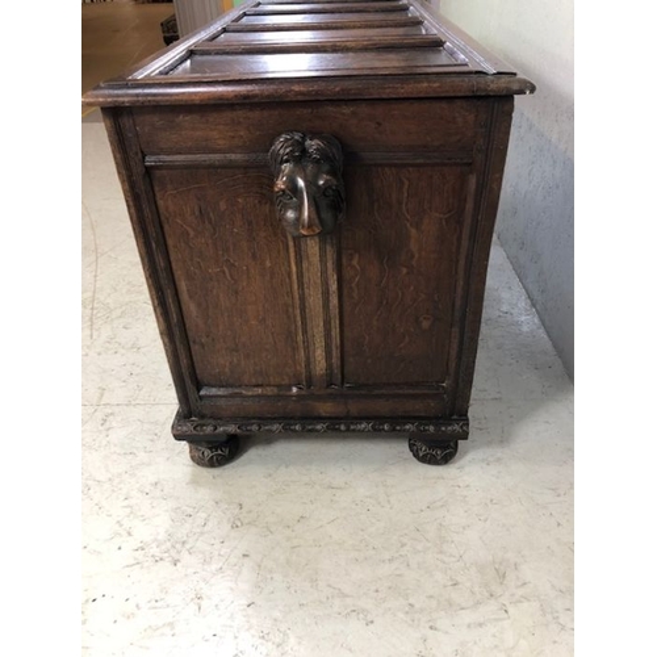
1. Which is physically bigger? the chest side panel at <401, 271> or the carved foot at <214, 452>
the chest side panel
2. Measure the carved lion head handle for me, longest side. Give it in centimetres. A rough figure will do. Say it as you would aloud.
fifteen centimetres
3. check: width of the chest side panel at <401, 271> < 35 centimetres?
yes
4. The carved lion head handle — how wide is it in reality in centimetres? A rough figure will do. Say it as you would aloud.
ten centimetres
